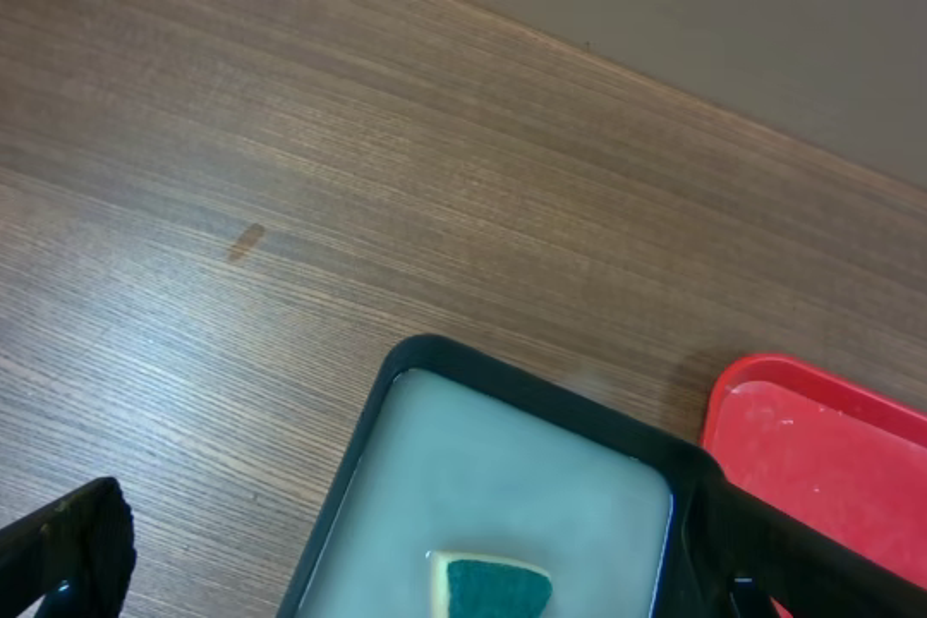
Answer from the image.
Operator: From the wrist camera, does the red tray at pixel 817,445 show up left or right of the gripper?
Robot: right
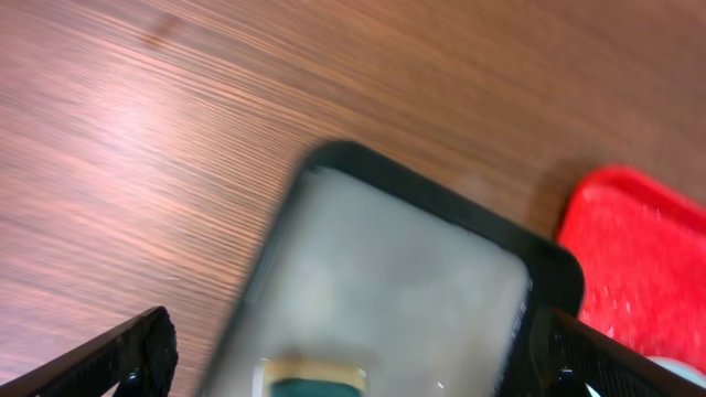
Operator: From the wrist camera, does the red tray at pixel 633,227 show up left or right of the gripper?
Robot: right
